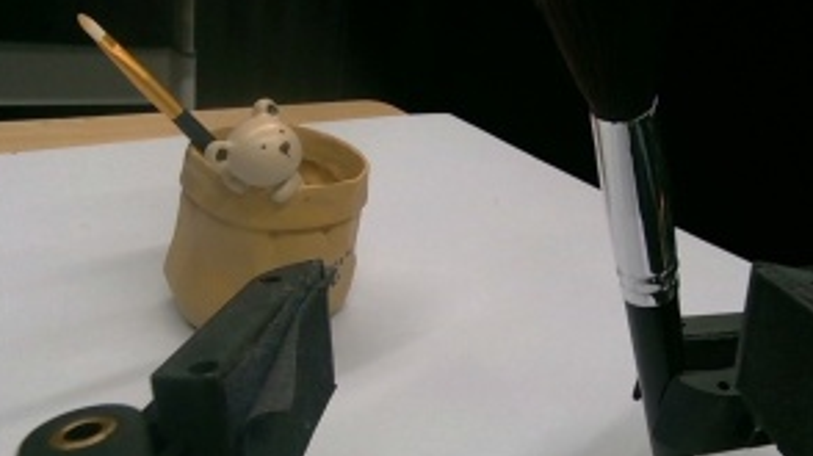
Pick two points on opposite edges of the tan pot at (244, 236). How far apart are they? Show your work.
Physical size ≈ 7.6 cm
Opposite edges: (175, 232), (356, 217)
Apparent size = sqrt((356 - 175)^2 + (232 - 217)^2) = 182 px
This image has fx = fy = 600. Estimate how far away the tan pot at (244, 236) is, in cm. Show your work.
Distance from the camera = focal length * physical size / apparent size = 600 * 7.6 / 182 = 25.1 cm
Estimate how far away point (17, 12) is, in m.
1.349
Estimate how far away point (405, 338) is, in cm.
29.8
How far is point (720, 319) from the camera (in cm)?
18.3
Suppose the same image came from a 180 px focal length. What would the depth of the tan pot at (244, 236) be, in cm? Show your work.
Distance from the camera = focal length * physical size / apparent size = 180 * 7.6 / 182 = 7.5 cm
